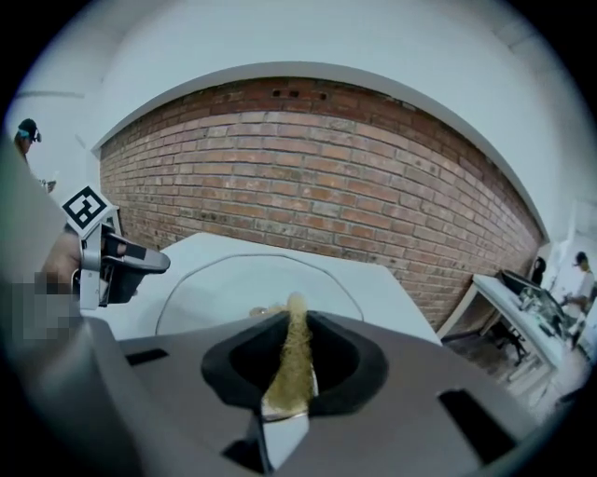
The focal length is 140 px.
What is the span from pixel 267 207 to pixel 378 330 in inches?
23.45

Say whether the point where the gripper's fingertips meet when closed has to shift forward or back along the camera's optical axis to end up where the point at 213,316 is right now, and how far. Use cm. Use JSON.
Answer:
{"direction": "forward", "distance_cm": 11.7}

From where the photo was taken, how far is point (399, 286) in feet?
1.291

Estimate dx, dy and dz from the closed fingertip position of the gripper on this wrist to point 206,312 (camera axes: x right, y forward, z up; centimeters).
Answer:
(-17.0, 12.0, -8.4)

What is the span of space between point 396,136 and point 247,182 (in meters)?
0.662

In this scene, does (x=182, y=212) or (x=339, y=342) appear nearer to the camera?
(x=339, y=342)

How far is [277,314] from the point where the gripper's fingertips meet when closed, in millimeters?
11

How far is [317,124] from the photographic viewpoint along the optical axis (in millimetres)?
460

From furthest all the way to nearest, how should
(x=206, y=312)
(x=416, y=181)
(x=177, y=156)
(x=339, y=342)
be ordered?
(x=177, y=156)
(x=416, y=181)
(x=206, y=312)
(x=339, y=342)

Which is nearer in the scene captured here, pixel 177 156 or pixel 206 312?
pixel 206 312

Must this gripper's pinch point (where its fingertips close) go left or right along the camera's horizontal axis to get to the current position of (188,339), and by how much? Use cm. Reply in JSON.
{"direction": "left", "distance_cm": 4.4}

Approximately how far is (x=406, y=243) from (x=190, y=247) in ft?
2.950

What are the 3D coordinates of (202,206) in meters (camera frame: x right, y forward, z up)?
(-0.492, 0.631, 0.179)

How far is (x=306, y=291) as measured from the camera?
1.109 ft

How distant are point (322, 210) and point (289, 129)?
0.357m

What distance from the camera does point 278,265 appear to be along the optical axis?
0.425 meters

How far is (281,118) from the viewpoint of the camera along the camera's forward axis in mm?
465

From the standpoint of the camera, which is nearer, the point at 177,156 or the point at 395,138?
the point at 395,138

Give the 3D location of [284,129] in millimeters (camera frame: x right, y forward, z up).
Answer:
(-57, 480, 453)

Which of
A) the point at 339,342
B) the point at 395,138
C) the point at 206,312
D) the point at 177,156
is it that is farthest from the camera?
the point at 177,156

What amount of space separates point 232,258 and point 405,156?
76.9cm

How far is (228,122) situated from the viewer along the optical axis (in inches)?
19.01

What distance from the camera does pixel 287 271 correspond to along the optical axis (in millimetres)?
403

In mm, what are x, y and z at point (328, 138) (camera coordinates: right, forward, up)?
(116, 475, 404)

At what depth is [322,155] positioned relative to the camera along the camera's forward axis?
1.646 ft

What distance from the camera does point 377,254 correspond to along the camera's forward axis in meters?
0.613

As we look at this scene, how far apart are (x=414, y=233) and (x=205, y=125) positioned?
3.684 feet
